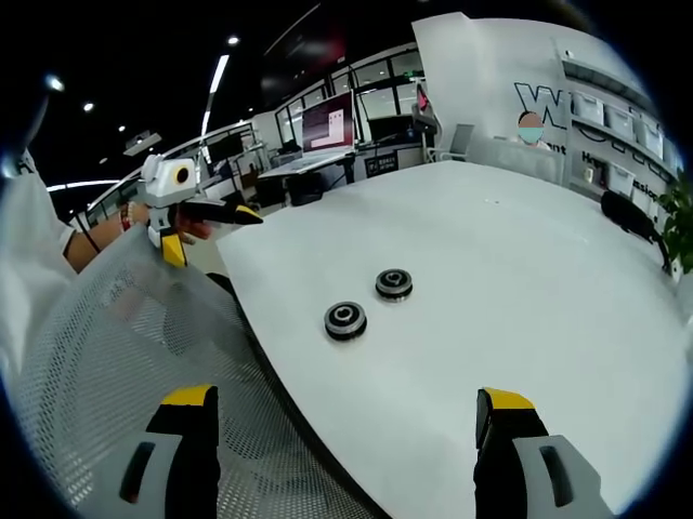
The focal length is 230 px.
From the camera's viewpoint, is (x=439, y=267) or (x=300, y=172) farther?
(x=300, y=172)

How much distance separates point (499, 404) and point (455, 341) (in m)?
0.135

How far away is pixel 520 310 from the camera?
209 millimetres

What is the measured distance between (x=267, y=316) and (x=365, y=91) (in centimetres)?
408.1

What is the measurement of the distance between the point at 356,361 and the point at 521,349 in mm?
168

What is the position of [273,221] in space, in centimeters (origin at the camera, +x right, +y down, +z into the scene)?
(-19.8, -14.3, 56.7)

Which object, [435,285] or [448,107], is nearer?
[435,285]

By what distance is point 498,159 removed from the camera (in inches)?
53.26

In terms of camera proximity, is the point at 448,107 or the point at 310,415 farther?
the point at 448,107

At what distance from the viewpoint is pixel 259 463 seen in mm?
123

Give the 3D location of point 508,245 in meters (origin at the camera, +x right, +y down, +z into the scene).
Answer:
(0.268, -0.050, 0.315)

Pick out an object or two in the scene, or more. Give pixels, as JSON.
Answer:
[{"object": "chair", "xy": [130, 357]}]

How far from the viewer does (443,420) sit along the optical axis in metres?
0.143

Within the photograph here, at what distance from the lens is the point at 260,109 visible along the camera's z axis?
3.650 metres

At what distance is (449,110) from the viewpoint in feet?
5.339

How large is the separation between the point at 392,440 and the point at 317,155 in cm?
90.1

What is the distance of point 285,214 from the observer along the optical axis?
0.595 metres

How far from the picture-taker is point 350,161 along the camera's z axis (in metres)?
0.797
